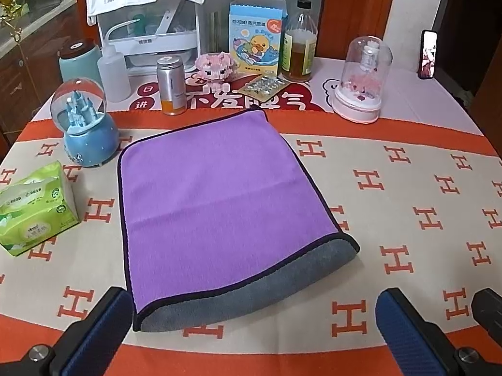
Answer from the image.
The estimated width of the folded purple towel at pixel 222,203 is 29.4 centimeters.
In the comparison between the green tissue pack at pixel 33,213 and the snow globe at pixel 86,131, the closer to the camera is the green tissue pack.
